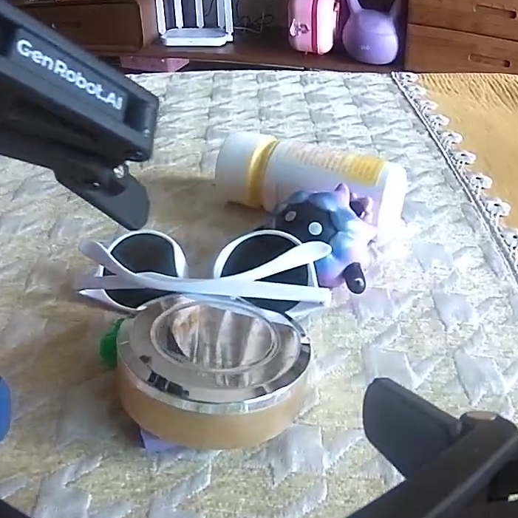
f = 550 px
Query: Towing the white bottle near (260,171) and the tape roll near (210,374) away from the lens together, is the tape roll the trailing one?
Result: yes
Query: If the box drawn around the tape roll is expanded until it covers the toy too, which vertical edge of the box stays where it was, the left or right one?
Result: left
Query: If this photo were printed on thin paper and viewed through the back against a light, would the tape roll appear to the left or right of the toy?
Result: right
